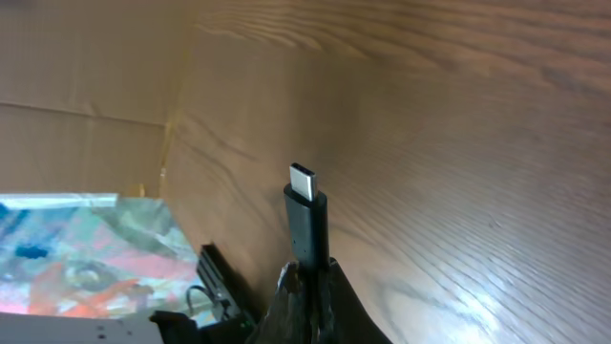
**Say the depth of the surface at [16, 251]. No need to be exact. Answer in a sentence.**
The surface at [16, 251] appears at a camera distance of 75 cm.

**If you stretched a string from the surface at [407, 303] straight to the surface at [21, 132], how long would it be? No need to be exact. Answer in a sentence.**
Going straight from the surface at [407, 303] to the surface at [21, 132] covers 83 cm.

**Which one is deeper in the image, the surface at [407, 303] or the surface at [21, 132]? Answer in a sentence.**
Checking the surface at [21, 132] against the surface at [407, 303], the farther from the camera turns out to be the surface at [21, 132].

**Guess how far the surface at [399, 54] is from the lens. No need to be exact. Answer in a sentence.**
The surface at [399, 54] sits 31 cm from the camera.

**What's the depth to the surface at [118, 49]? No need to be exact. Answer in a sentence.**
The z-distance from the camera to the surface at [118, 49] is 71 cm.

